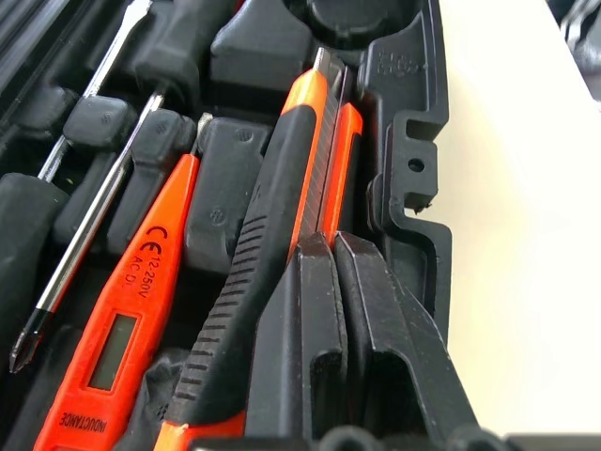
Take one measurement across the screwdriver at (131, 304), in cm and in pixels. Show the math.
Actual size: about 1.8 cm
Opposite edges: (101, 291), (166, 319)
Size in the image = sqrt((166 - 101)^2 + (319 - 291)^2) = 71 px
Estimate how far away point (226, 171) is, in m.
0.109
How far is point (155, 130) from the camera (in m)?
0.115
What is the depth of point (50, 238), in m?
0.105
